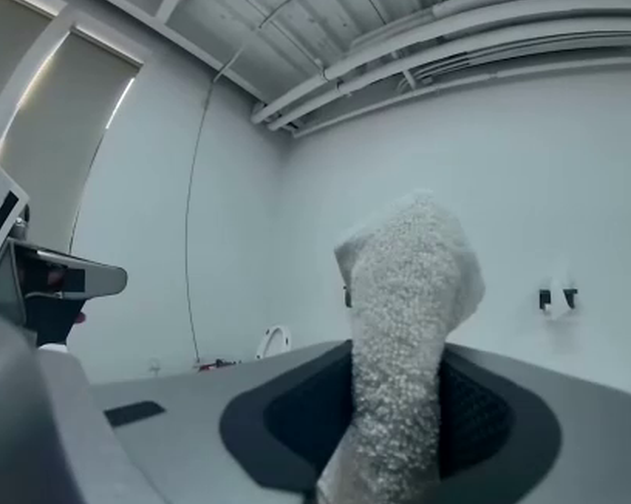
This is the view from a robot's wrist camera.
Operator: What is the depth value of the white terry cloth at [410, 294]?
Robot: About 0.090 metres
Operator: Give an estimate of the distance between the spot at pixel [402, 412] and the white terry cloth at [410, 294].
Robot: About 0.047 metres
Operator: The spot at pixel [402, 412] is less than 0.14 metres from camera, true?
Robot: Yep
Operator: What's the z-distance of the spot at pixel [523, 289] from the camera?
Robot: About 0.862 metres
Operator: How much farther into the scene does the spot at pixel [218, 288] lie than the spot at pixel [489, 101]?
Robot: About 0.945 metres
Operator: Along the viewing direction, how far away is the spot at pixel [495, 136]?
Robot: About 1.026 metres
Operator: What distance separates the spot at pixel [325, 251] from the camera?
Robot: About 1.844 metres
